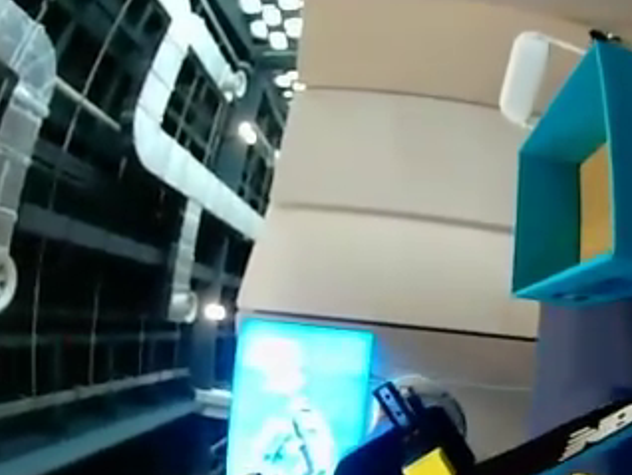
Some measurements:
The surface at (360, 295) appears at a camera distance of 204 cm.
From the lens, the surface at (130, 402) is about 478 cm away.
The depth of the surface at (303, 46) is 226 cm.
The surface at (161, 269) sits 556 cm from the camera.
